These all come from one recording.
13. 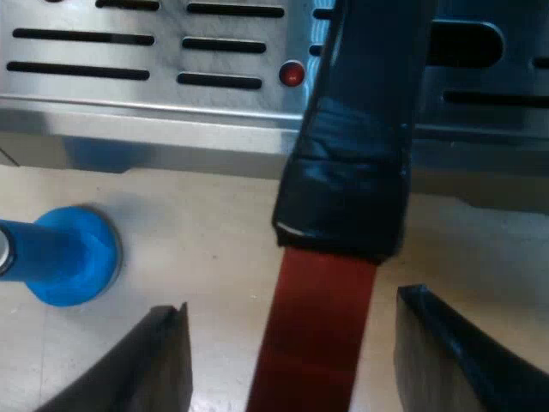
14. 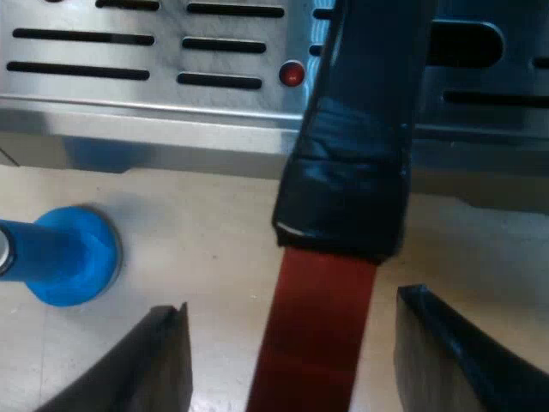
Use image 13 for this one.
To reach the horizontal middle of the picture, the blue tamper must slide right.
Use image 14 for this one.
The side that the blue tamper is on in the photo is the left.
